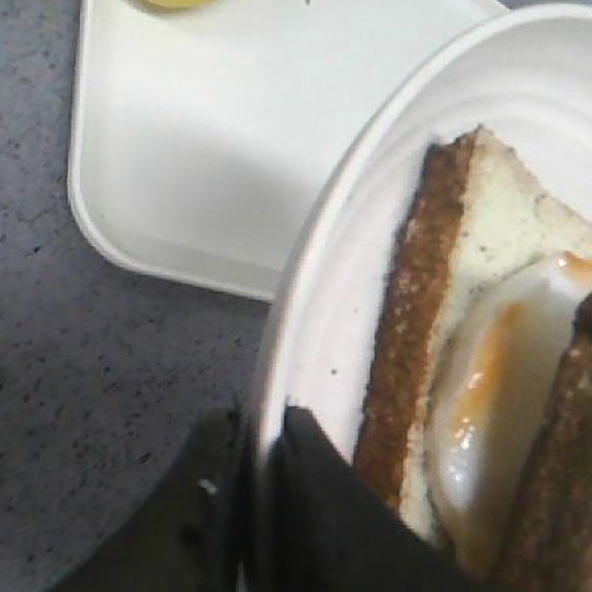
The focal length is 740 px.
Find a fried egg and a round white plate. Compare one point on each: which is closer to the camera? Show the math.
Fried egg: pixel (509, 394), depth ~ 13.7 cm
Round white plate: pixel (585, 92), depth ~ 17.9 cm
Compare the depths: 13.7 < 17.9
Closer to the camera: fried egg
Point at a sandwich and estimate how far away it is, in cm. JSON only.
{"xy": [419, 336], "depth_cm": 14.5}
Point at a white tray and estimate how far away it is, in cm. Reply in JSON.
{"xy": [224, 138], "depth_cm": 35.4}
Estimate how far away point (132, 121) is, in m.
0.32
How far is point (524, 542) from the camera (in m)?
0.12
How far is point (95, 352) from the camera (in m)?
0.28
